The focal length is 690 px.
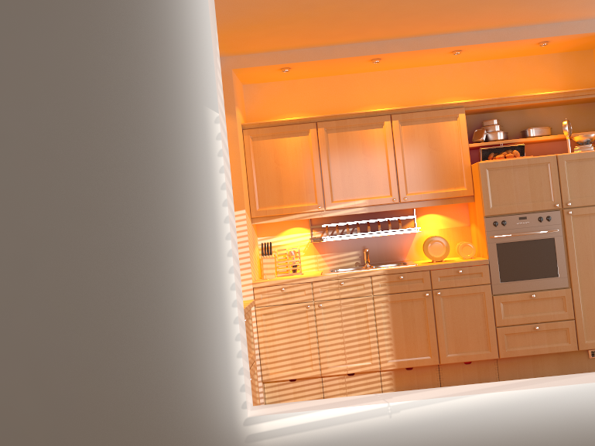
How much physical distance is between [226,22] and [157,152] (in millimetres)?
2922

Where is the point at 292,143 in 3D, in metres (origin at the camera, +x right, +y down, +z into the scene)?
(-0.04, -0.64, 5.51)

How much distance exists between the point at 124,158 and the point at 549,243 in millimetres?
4145

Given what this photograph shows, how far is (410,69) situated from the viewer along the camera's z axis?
577cm

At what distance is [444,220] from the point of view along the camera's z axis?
18.9 ft

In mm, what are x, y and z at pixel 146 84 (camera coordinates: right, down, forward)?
(-370, -341, 1698)

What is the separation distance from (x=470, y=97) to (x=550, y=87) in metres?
0.69

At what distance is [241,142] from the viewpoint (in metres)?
5.43

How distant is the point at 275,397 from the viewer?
533 cm

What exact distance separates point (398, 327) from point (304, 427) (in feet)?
11.8

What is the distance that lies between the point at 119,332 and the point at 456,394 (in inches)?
32.8

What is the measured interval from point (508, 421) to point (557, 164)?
12.8 feet

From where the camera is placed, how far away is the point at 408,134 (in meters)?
5.45

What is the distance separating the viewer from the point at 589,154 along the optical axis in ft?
16.7

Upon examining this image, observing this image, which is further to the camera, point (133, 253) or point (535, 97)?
point (535, 97)

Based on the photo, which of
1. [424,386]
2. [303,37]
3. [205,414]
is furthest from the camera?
[424,386]

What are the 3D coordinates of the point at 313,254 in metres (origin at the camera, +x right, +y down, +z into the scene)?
(0.14, 0.27, 5.82)

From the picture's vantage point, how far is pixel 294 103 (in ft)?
19.1

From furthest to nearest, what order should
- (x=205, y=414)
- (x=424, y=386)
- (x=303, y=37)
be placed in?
(x=424, y=386), (x=303, y=37), (x=205, y=414)

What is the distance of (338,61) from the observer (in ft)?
17.4

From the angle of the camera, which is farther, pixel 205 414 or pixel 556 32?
pixel 556 32

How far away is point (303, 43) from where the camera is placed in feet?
16.6

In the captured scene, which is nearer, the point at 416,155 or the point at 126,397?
the point at 126,397
